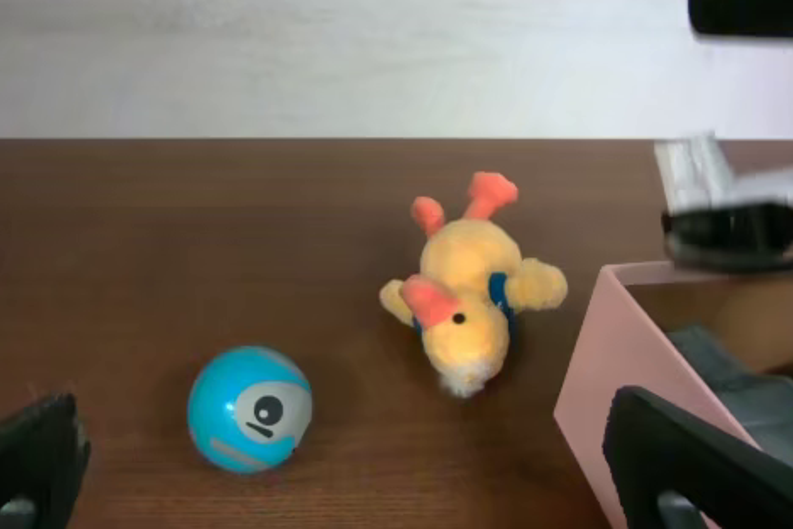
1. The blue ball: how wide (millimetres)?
about 55 mm
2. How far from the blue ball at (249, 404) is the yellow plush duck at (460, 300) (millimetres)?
about 133 mm
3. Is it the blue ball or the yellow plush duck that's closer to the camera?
the blue ball
